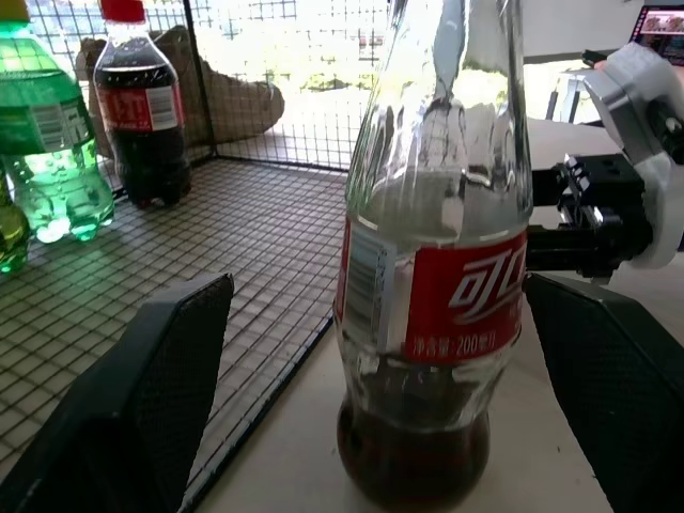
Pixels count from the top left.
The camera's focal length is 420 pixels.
Find the distance between the point at (584, 207) and the camera. Answer in cm. Digits only.
20.8
Find a bottle and give the pixel.
(436, 267)
Measure the point at (557, 338) to the point at (202, 143), straight line. Answer in cm. Digits only.
47.2
